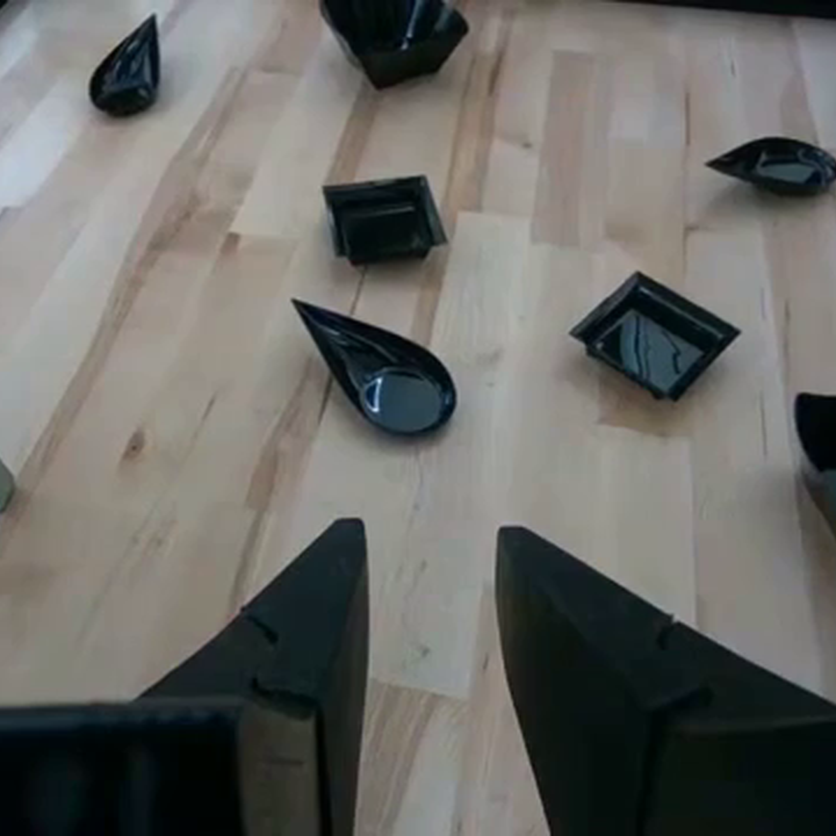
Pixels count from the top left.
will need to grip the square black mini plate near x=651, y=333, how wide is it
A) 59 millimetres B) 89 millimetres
A) 59 millimetres
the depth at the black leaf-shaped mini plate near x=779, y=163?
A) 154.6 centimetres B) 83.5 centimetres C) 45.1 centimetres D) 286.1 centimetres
C) 45.1 centimetres
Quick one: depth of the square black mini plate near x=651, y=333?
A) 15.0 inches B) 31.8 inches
A) 15.0 inches
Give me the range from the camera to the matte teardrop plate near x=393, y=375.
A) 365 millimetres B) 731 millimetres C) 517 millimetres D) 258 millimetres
A) 365 millimetres
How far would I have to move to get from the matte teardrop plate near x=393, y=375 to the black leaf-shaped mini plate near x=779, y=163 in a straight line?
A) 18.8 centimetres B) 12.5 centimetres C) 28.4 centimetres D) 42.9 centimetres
C) 28.4 centimetres
